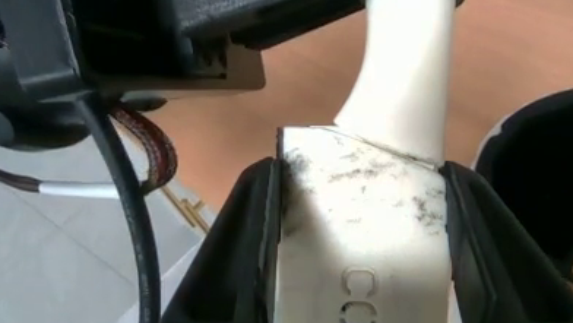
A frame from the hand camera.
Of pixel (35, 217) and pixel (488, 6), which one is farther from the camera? pixel (35, 217)
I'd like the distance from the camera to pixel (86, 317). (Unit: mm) 1294 millimeters
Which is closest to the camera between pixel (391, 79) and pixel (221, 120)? pixel (391, 79)
